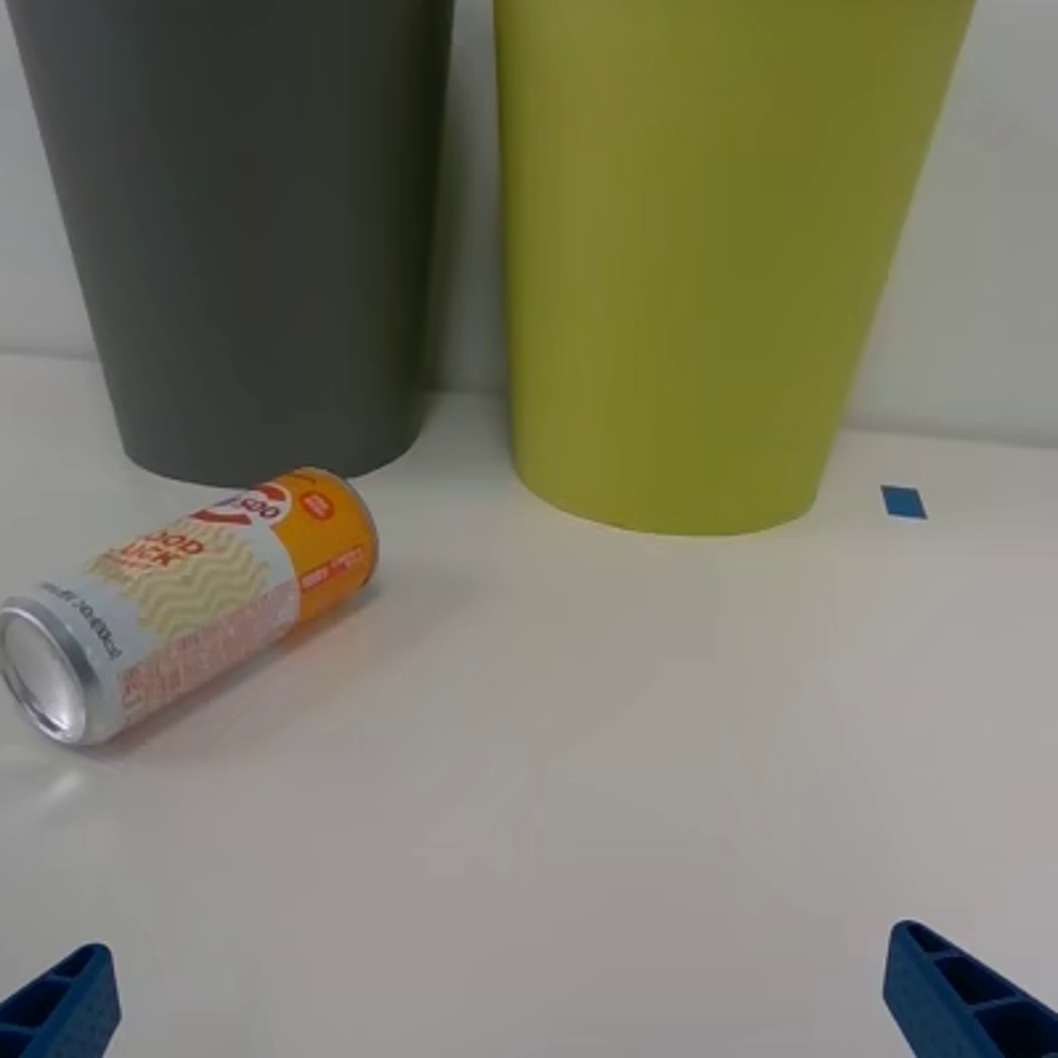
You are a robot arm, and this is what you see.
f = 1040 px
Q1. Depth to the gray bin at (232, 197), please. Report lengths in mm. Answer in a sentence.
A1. Relative to the camera, the gray bin at (232, 197) sits at a depth of 432 millimetres.

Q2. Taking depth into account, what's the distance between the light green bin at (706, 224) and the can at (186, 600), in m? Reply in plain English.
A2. Straight-line distance, the light green bin at (706, 224) to the can at (186, 600): 0.248 metres.

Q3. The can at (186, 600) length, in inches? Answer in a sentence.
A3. In the real world, the longest dimension of the can at (186, 600) is about 5.5 inches.

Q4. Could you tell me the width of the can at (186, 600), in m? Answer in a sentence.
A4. To grasp the can at (186, 600), the gripper must open about 0.052 metres.

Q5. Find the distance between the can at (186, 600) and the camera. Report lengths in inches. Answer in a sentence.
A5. The can at (186, 600) appears at a camera distance of 13.0 inches.

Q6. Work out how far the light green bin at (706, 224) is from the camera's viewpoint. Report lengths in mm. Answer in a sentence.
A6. The depth of the light green bin at (706, 224) is 406 millimetres.

